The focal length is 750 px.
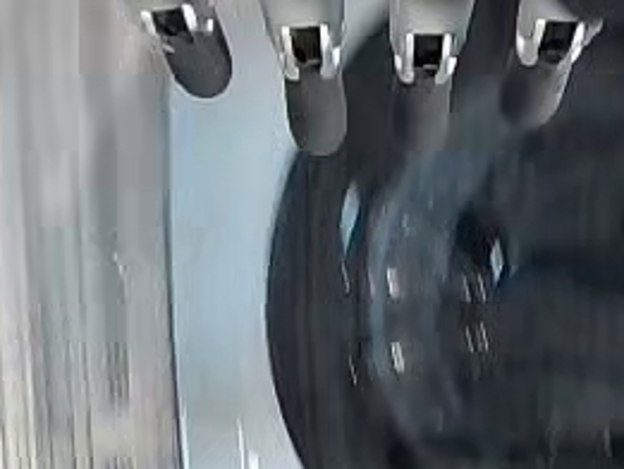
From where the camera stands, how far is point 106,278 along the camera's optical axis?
67.6 cm

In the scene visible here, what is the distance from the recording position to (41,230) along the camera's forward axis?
643 mm

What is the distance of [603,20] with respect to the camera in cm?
8.0

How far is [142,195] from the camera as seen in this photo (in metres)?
0.703

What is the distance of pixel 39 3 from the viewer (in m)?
0.656

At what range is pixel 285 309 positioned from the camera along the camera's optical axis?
0.575 metres

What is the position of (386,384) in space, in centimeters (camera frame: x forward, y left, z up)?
(51.1, -5.1, -10.5)

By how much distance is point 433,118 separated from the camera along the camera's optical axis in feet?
0.581

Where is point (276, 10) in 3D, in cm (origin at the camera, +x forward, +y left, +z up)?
(14.8, 0.6, 4.2)

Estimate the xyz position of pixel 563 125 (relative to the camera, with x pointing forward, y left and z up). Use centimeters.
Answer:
(42.3, -14.4, 6.3)

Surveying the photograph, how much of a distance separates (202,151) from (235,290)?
0.415 feet

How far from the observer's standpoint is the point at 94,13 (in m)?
0.684

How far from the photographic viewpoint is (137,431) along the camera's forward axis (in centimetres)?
68.6
